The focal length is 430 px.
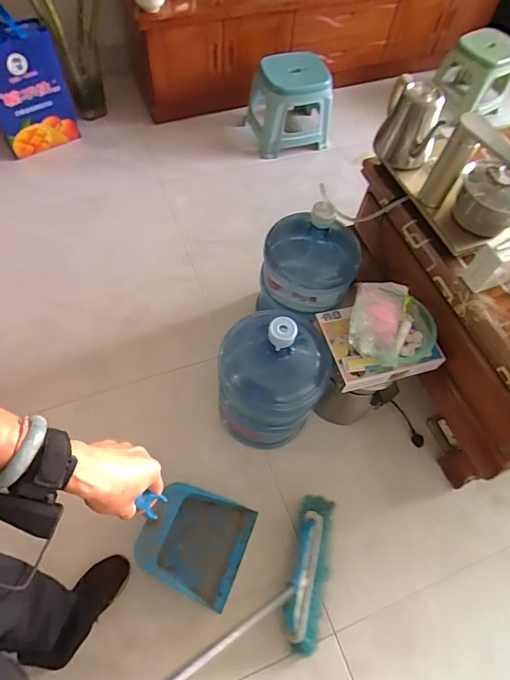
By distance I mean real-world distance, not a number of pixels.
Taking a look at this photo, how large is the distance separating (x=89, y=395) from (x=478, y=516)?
3.829ft

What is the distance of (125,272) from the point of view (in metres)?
1.44

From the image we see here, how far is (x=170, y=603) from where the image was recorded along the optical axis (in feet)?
3.38

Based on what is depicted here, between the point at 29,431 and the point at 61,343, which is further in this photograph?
the point at 61,343

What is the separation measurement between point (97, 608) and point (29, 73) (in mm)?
1617

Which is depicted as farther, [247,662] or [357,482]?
[357,482]

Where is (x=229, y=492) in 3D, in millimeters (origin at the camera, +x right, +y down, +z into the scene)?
(-72, 424, 1190)

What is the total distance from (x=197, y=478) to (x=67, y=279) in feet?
2.63

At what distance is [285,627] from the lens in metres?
0.97

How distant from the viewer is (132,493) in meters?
0.43

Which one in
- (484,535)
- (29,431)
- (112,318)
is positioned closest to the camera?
(29,431)

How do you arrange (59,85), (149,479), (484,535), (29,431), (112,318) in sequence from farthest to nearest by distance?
(59,85), (112,318), (484,535), (149,479), (29,431)

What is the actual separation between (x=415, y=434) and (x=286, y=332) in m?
0.64

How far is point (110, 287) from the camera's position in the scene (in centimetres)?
140.3

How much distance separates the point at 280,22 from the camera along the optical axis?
1504 millimetres

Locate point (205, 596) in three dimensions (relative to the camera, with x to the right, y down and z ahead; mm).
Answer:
(-119, 620, 1038)

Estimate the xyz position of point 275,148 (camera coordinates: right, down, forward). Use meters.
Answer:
(0.080, -0.739, 1.654)

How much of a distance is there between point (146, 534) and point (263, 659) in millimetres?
390

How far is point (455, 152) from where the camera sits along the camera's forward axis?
86.8cm

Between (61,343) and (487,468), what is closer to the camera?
(487,468)

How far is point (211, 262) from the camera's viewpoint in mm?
1518

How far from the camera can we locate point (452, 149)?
862 mm

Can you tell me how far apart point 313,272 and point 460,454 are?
643 millimetres
